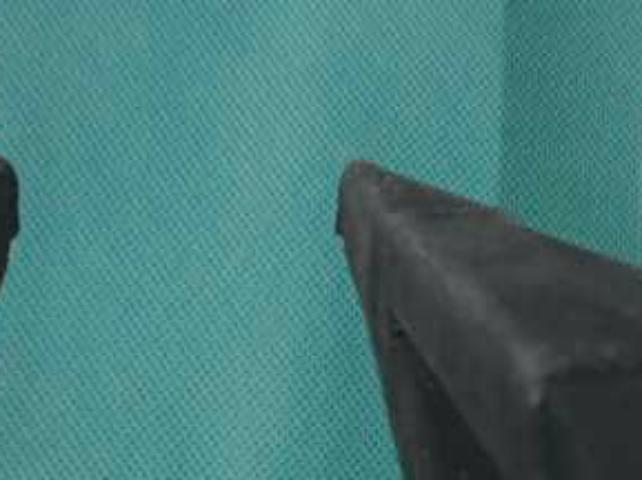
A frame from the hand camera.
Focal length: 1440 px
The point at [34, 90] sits 10.0 inches from the camera.
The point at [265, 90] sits 10.4 inches from the camera.
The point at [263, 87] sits 10.4 inches from the camera.
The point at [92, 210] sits 10.0 inches from the camera.
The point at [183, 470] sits 9.9 inches from the camera.
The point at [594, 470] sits 3.4 inches from the camera.
